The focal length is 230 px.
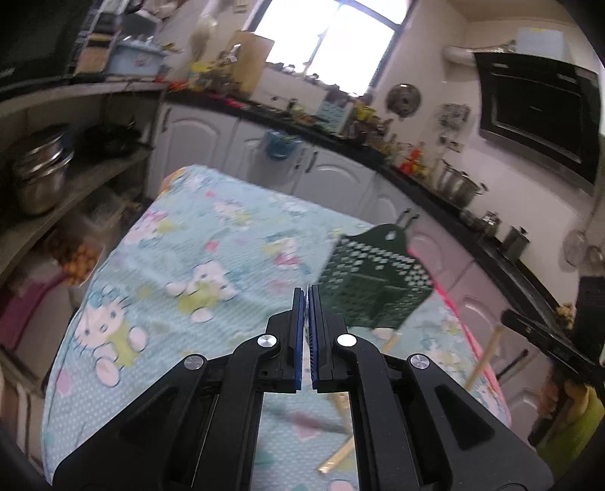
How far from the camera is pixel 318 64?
1.404m

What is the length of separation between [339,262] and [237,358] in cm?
26.1

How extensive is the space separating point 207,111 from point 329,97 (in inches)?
37.19

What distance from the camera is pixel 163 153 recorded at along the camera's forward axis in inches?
40.09

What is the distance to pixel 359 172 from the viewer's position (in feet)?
4.134

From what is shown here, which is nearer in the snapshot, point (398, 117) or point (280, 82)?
point (280, 82)

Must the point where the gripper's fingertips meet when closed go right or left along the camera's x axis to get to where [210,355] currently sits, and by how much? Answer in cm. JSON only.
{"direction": "left", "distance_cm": 10.2}

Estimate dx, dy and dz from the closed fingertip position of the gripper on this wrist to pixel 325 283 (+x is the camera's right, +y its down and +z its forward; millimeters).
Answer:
(35, 28, 206)

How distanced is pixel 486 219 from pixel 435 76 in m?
1.469

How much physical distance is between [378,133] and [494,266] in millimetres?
1382

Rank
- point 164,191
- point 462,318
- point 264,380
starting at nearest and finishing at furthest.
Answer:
point 264,380
point 164,191
point 462,318

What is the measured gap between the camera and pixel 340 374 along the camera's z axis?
0.062 meters

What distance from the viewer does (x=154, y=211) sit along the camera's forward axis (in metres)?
0.379

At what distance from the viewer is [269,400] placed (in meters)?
0.206

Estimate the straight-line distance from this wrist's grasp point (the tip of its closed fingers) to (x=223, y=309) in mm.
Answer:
192

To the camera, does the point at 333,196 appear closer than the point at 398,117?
Yes

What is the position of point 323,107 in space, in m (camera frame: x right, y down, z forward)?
(0.152, -0.967, 1.497)

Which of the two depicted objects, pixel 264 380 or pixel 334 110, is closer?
pixel 264 380

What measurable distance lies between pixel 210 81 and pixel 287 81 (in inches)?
21.64

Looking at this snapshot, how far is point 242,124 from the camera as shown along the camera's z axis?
40.30 inches

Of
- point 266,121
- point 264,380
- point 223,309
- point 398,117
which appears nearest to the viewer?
point 264,380

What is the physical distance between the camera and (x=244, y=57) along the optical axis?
1.186 m

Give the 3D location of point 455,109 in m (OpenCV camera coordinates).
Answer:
(1.189, -1.024, 1.308)

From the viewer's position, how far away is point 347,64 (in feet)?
4.657

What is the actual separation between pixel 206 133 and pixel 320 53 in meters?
1.145

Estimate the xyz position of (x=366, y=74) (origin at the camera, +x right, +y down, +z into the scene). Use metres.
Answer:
(0.513, -1.331, 1.473)

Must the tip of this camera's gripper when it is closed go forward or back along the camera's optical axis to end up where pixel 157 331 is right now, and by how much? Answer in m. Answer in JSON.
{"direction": "forward", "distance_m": 0.083}
